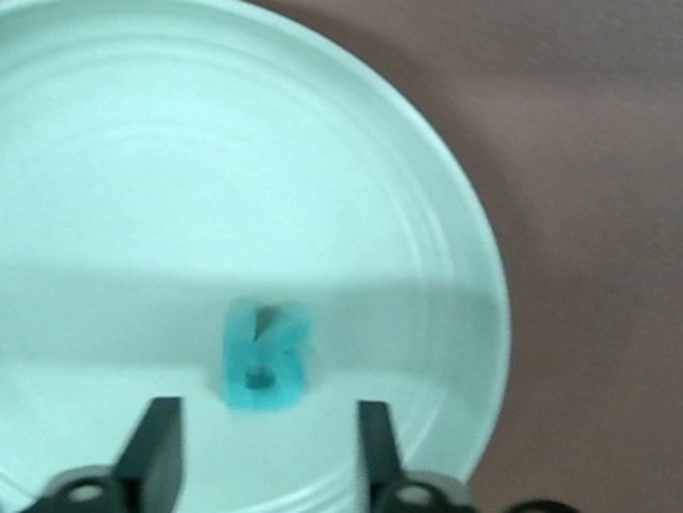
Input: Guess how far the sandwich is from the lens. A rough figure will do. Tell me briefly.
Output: I can't find the sandwich in this picture.
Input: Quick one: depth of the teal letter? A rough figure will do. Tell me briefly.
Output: The camera is separated from the teal letter by 21 centimeters.
